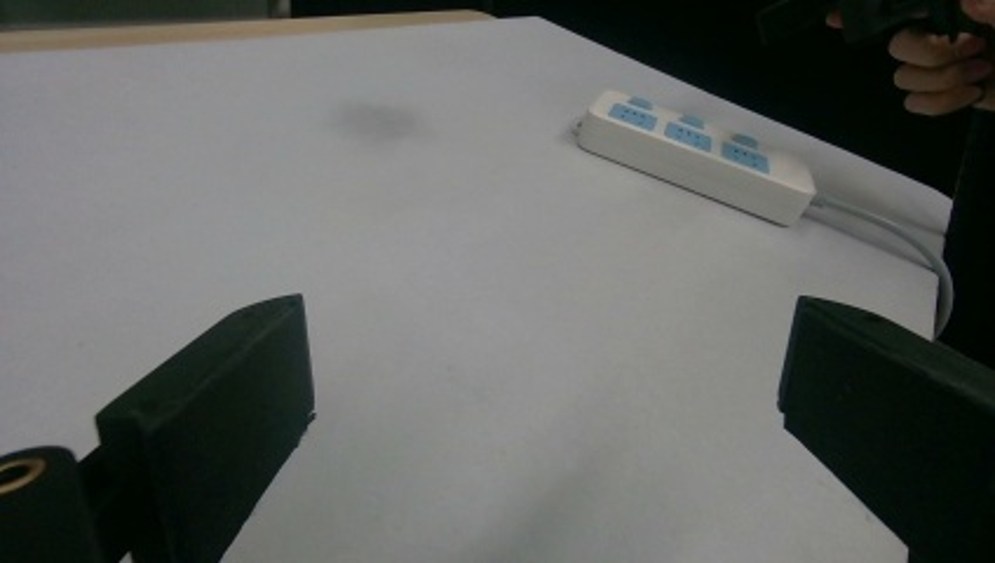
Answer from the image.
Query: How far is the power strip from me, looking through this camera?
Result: ~35.7 cm
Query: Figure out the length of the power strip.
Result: ~16.2 cm
